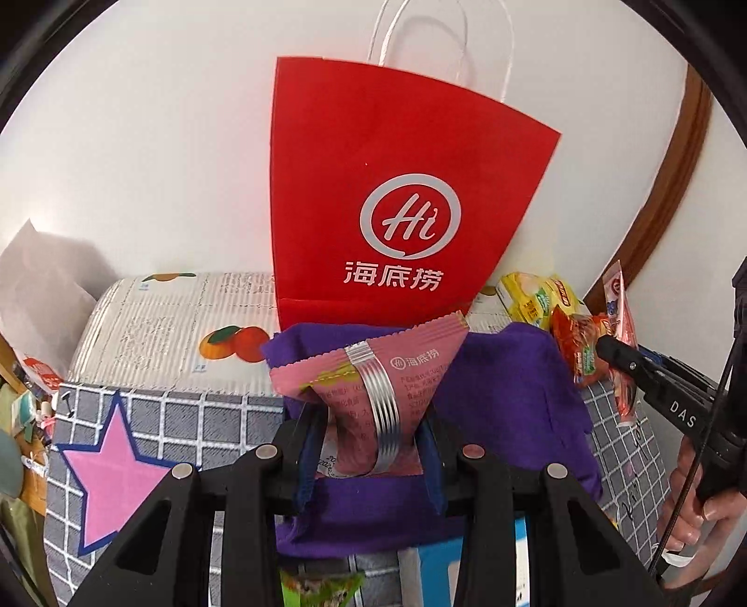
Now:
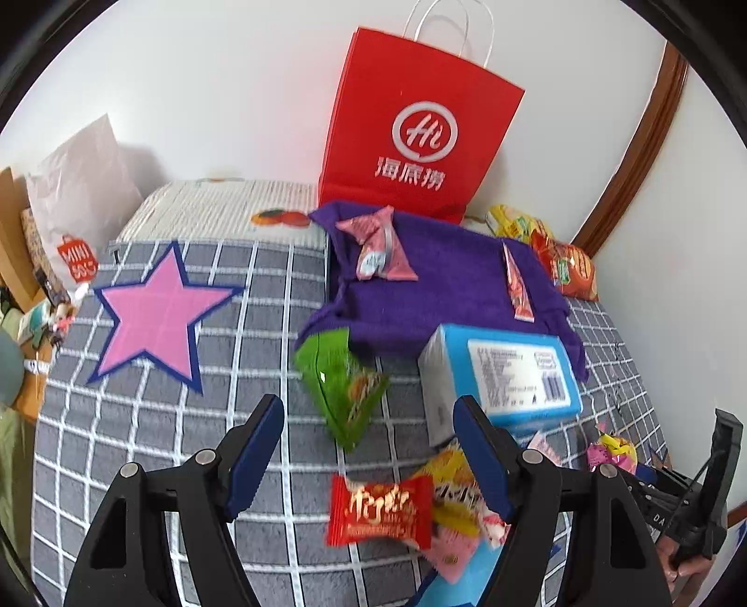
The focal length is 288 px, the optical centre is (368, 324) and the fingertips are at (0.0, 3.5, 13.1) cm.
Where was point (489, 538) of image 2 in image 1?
out of view
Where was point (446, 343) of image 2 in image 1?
[421, 569]
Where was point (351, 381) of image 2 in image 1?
[312, 602]
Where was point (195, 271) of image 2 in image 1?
[144, 438]
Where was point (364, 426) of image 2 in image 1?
out of view
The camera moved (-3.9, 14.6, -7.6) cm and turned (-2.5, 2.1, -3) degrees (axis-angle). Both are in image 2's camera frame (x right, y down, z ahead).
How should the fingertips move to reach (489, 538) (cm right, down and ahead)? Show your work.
In image 1: out of view, so can't triangulate
Estimated depth ≈ 16.4 cm
Right of the camera ≈ 9.5 cm
Down from the camera ≈ 16.8 cm
Offset = (right, down, depth) - fingertips = (9.5, 16.8, 16.4) - (0.0, 3.5, 13.1) = (9.5, 13.3, 3.3) cm
Between the fingers? no
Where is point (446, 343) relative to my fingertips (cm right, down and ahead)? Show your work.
In image 1: (421, 569)
Lens distortion: too large to triangulate
Estimated depth ≈ 22.2 cm
Right of the camera ≈ 6.2 cm
Down from the camera ≈ 1.6 cm
Offset = (right, down, depth) - fingertips = (6.2, 1.6, 22.2) - (0.0, 3.5, 13.1) = (6.2, -1.9, 9.1) cm
Between the fingers? no
